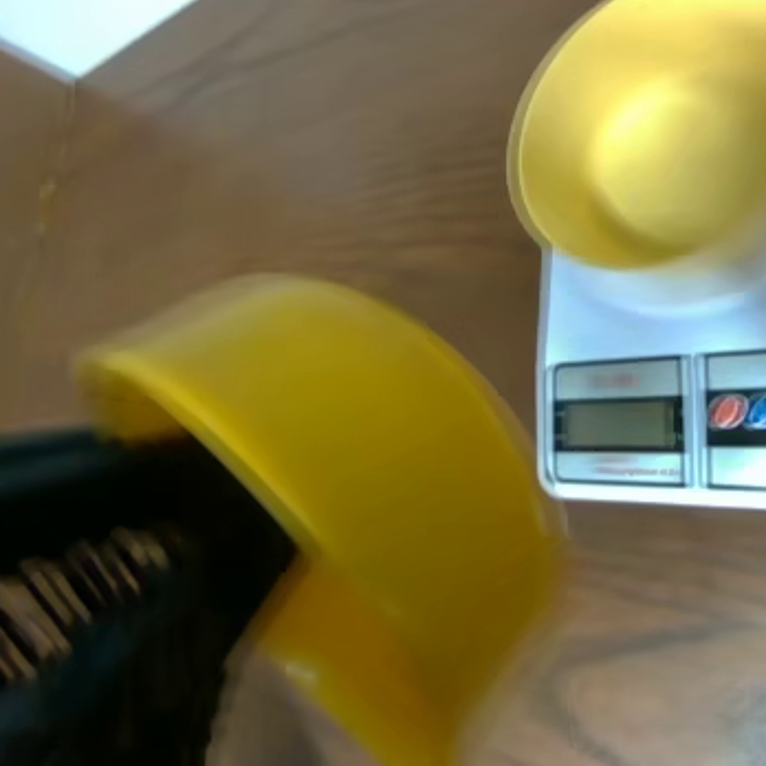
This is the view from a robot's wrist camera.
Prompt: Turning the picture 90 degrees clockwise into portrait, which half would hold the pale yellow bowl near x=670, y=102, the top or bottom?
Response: bottom

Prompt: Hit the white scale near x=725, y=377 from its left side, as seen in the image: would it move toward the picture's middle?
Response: no

